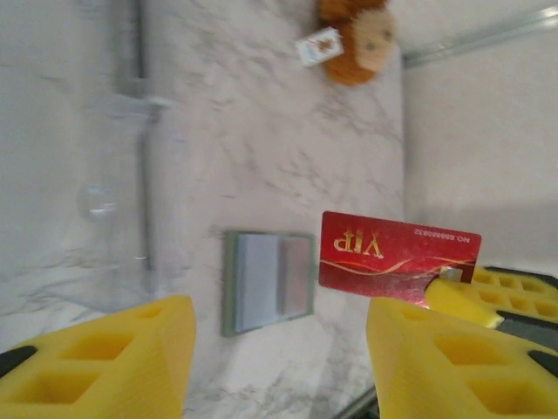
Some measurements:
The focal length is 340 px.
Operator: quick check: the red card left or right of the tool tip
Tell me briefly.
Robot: With the gripper as reference, the red card sits to the right.
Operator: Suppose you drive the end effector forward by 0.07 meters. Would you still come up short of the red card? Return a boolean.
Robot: true
